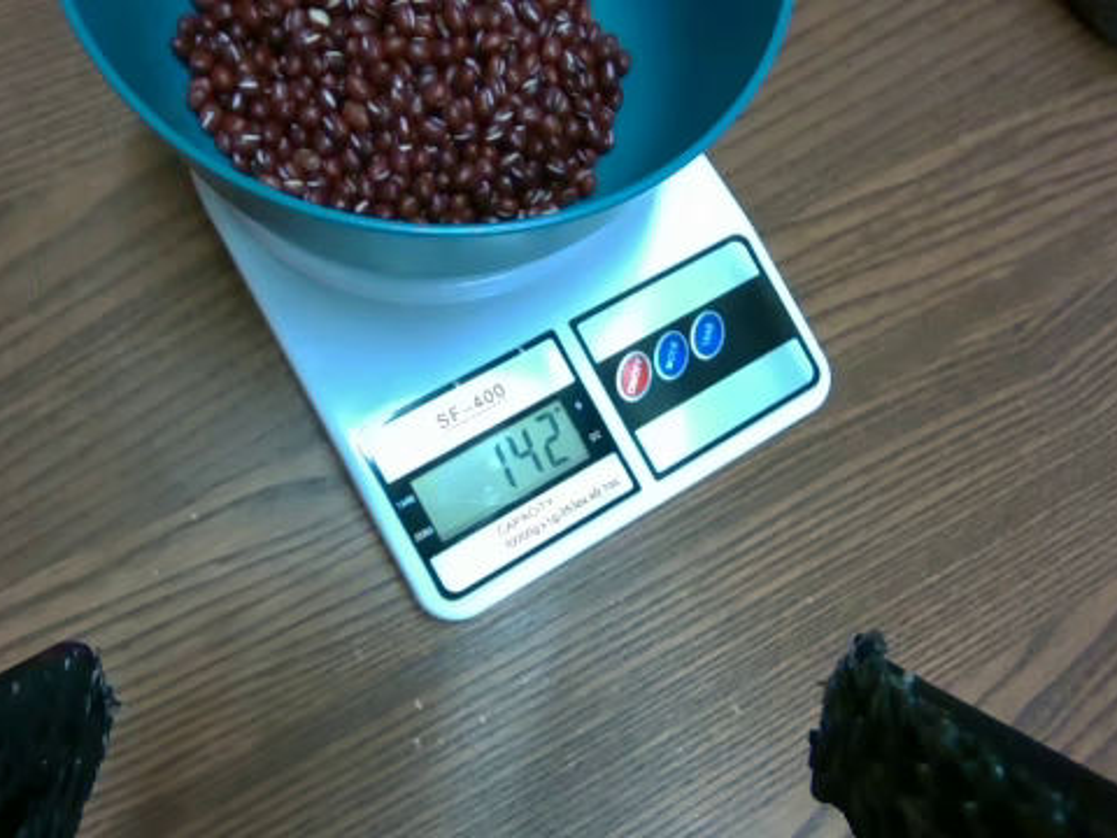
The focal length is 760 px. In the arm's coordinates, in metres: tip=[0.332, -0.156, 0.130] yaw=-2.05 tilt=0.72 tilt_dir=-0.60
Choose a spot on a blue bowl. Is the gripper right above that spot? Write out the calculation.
Blue bowl: at (699, 43)
Where the gripper would land: (427, 651)
Gap right in the picture ≈ 0.067 m
Gap up in the picture ≈ 0.160 m
Picture right, in the arm's axes = (cos(yaw), sin(yaw)) = (cos(-2.05), sin(-2.05)) = (-0.461, -0.887)
Picture up, in the arm's axes = (-sin(yaw), cos(yaw)) = (0.887, -0.461)
Move = gap right · picture right + gap up · picture up = 0.067 · (-0.461, -0.887) + 0.160 · (0.887, -0.461) = (0.111, -0.133) m
Target = tip + move = (0.332, -0.156) + (0.111, -0.133) = (0.443, -0.289) m
Distance to move = √(0.111² + (-0.133)²) = 0.173 m
Lined up (within 0.02 m)? 0.173 ≥ 0.02, so no
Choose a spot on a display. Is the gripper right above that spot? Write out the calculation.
Display: at (534, 450)
Where the gripper would land: (427, 651)
Gap right in the picture ≈ 0.030 m
Gap up in the picture ≈ 0.058 m
Picture right, in the arm's axes = (cos(yaw), sin(yaw)) = (cos(-2.05), sin(-2.05)) = (-0.461, -0.887)
Picture up, in the arm's axes = (-sin(yaw), cos(yaw)) = (0.887, -0.461)
Move = gap right · picture right + gap up · picture up = 0.030 · (-0.461, -0.887) + 0.058 · (0.887, -0.461) = (0.038, -0.053) m
Target = tip + move = (0.332, -0.156) + (0.038, -0.053) = (0.370, -0.209) m
Distance to move = √(0.038² + (-0.053)²) = 0.065 m
Lined up (within 0.02 m)? 0.065 ≥ 0.02, so no
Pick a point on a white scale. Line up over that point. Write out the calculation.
White scale: at (545, 392)
Where the gripper would land: (427, 651)
Gap right in the picture ≈ 0.033 m
Gap up in the picture ≈ 0.076 m
Picture right, in the arm's axes = (cos(yaw), sin(yaw)) = (cos(-2.05), sin(-2.05)) = (-0.461, -0.887)
Picture up, in the arm's axes = (-sin(yaw), cos(yaw)) = (0.887, -0.461)
Move = gap right · picture right + gap up · picture up = 0.033 · (-0.461, -0.887) + 0.076 · (0.887, -0.461) = (0.052, -0.064) m
Target = tip + move = (0.332, -0.156) + (0.052, -0.064) = (0.384, -0.220) m
Distance to move = √(0.052² + (-0.064)²) = 0.082 m
Lined up to begin with (within 0.02 m)? 0.082 ≥ 0.02, so no
